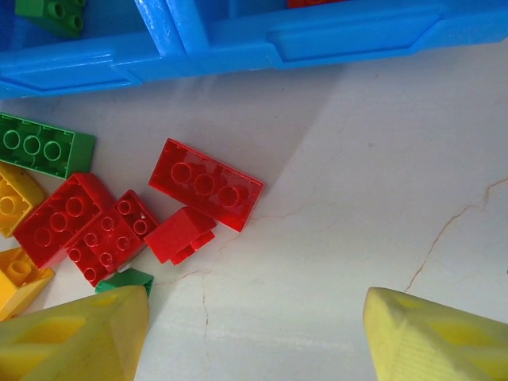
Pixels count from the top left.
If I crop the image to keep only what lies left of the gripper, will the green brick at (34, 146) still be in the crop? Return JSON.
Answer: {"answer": "yes"}
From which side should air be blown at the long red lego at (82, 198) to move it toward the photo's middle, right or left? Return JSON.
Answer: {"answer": "left"}
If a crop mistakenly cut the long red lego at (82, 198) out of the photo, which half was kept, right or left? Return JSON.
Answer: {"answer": "right"}
